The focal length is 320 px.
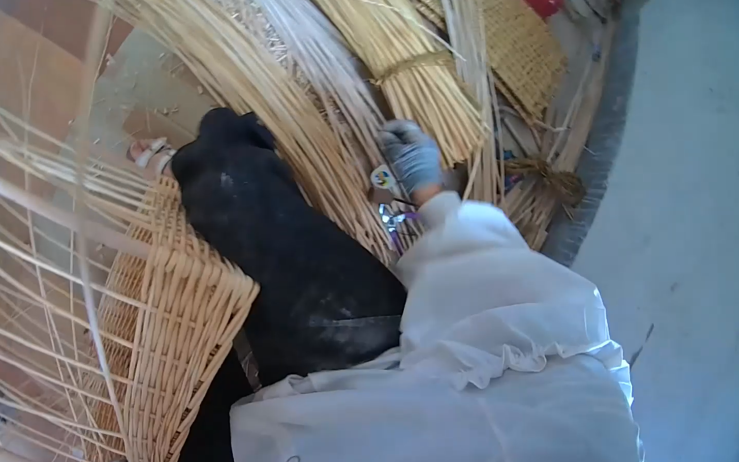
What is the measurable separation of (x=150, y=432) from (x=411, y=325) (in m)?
0.38

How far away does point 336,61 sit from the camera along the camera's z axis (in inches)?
27.88

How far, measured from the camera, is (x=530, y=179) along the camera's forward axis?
85.3cm

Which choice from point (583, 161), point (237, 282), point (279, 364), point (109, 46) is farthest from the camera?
point (583, 161)

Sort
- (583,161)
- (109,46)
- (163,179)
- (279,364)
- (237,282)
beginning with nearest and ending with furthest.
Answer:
(237,282), (279,364), (163,179), (109,46), (583,161)

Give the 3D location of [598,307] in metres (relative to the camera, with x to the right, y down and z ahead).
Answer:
(0.259, 0.083, 0.278)

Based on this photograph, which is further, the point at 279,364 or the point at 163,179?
the point at 163,179

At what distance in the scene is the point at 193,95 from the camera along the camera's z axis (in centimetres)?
65.7

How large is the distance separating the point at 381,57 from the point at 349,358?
601mm

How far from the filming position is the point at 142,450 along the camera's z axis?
0.28 meters

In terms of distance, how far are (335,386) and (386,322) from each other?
3.96 inches

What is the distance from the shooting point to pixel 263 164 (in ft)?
1.07

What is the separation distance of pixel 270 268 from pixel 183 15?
0.80 meters

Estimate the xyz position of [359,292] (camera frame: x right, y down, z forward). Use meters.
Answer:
(-0.011, 0.072, 0.369)

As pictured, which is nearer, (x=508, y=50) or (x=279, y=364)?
(x=279, y=364)

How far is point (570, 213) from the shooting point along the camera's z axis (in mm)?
816

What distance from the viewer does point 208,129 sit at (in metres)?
0.35

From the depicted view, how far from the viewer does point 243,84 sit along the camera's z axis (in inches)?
25.65

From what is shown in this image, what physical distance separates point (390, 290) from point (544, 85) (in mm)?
845

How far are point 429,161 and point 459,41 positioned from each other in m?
0.53

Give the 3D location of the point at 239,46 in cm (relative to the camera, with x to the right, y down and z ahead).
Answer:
(-31.1, -46.8, 64.6)

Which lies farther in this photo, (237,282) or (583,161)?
(583,161)

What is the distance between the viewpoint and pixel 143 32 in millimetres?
594
